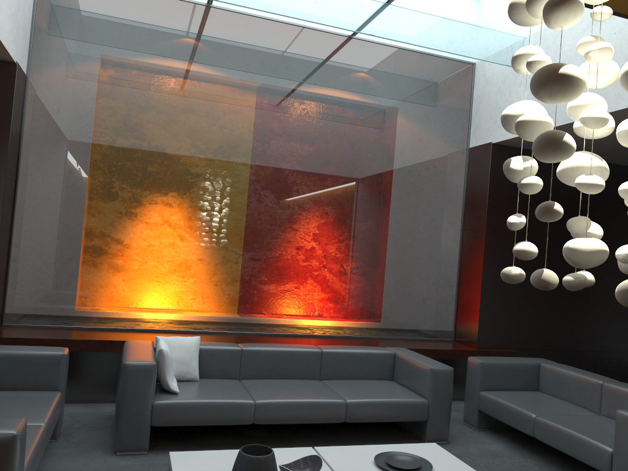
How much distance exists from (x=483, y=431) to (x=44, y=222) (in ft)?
15.3

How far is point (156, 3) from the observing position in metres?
5.64

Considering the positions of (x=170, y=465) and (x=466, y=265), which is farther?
(x=466, y=265)

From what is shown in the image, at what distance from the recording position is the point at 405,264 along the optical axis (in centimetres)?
654

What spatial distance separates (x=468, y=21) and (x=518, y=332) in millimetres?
3568

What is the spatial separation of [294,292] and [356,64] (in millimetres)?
2751

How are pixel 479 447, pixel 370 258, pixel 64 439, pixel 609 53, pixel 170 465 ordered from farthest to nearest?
pixel 370 258, pixel 479 447, pixel 64 439, pixel 170 465, pixel 609 53

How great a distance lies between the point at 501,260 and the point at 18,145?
529 centimetres

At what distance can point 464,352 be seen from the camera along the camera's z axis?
6.12 metres

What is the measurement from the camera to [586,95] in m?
1.79

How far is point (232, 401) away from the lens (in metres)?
4.11

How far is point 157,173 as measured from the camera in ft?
18.5

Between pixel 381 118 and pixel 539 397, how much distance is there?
3460 millimetres

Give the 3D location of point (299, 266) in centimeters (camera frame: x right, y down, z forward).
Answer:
(-16, 35, 612)

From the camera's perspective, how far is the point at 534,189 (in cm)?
171

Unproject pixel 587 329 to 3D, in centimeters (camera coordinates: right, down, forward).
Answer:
(342, 117, 679)

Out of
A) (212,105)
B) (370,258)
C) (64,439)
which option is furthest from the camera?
(370,258)

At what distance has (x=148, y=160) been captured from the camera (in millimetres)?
5610

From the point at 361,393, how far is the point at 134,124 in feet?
11.4

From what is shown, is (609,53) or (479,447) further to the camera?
(479,447)

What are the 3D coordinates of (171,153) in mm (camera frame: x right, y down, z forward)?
(-1490, -862, 5683)

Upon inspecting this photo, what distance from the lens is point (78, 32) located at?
5.40 m

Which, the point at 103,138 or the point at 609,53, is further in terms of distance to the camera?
the point at 103,138
